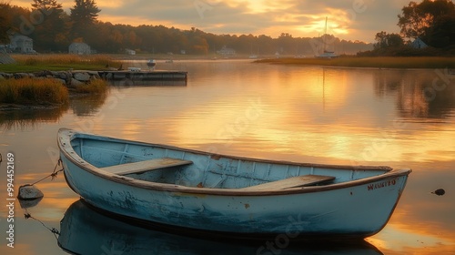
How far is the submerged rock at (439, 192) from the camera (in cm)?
1275.0
